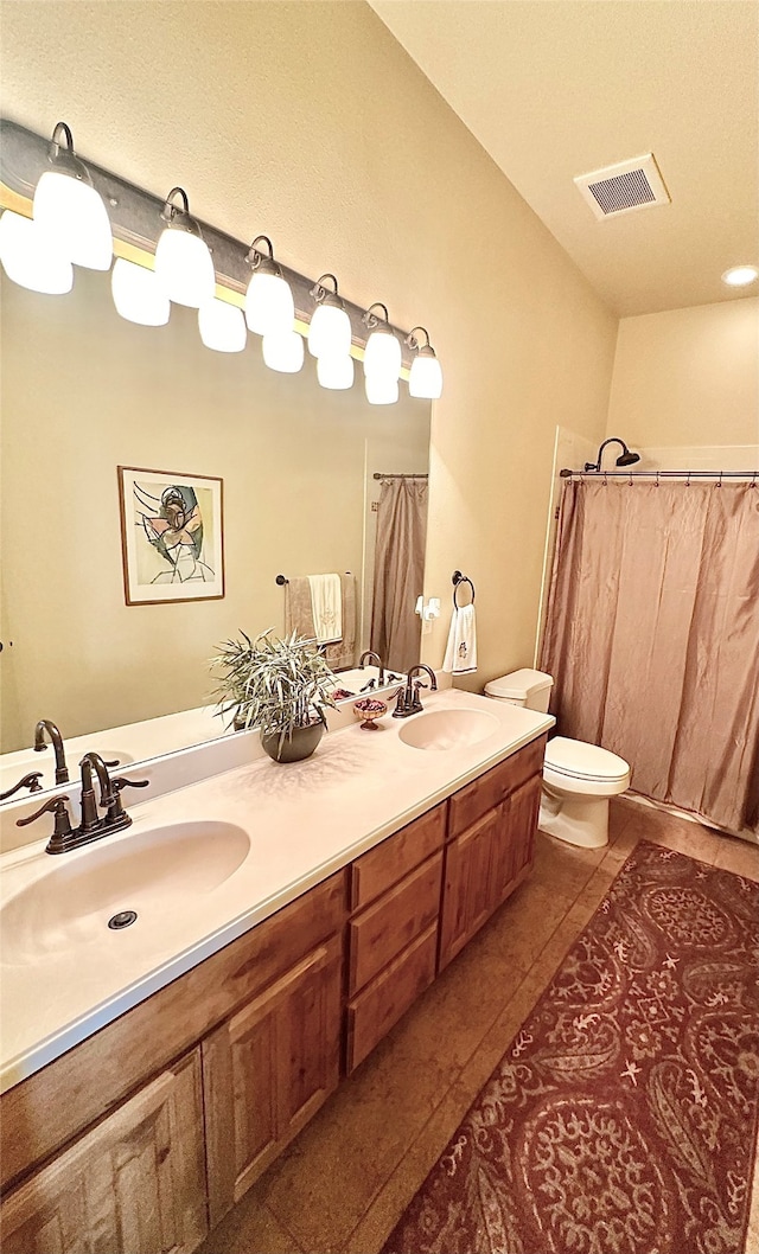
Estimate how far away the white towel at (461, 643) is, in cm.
221.1
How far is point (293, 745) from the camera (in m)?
1.456
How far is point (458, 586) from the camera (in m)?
2.242
